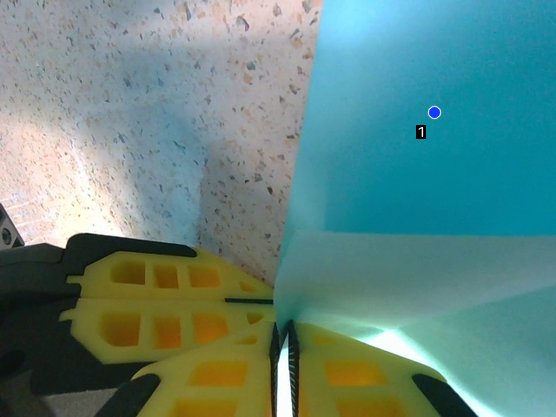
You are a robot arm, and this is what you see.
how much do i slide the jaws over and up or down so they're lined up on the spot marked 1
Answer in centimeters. 2.9 cm right and 6.0 cm up
